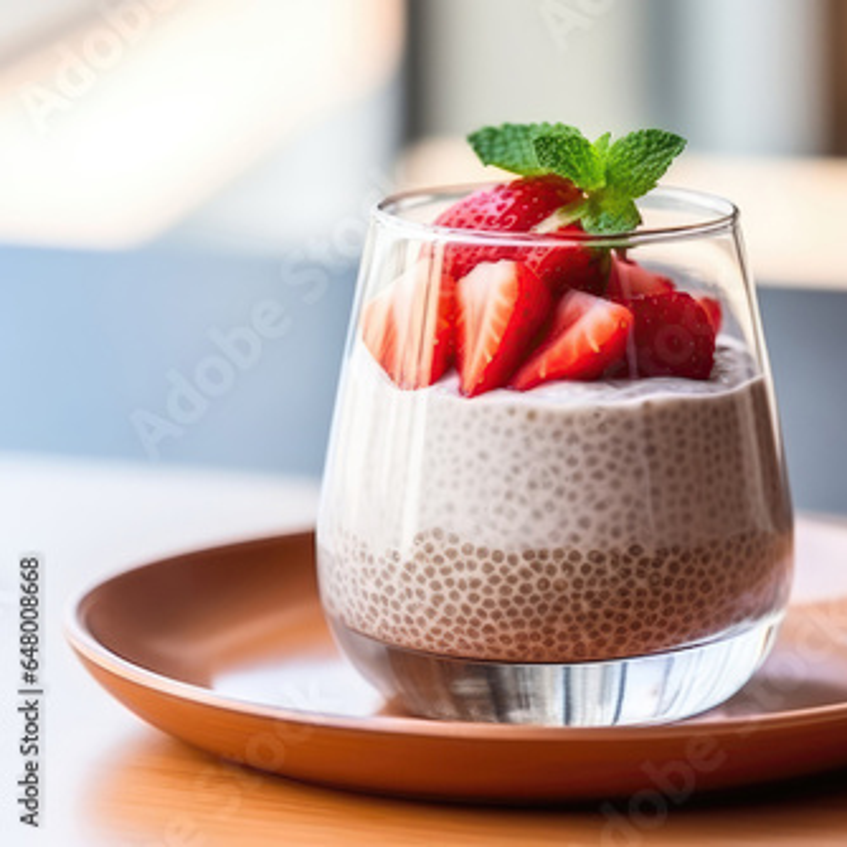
A gripper closing on the strawberry slice with white core at (498, 323) needs an opening of about 0.6 inches.
The object referred to as the sliced strawberry at (523, 219) is roughly 1.2 inches long.
At full length, the creamy white pudding layer at (554, 516) measures close to 3.4 inches.
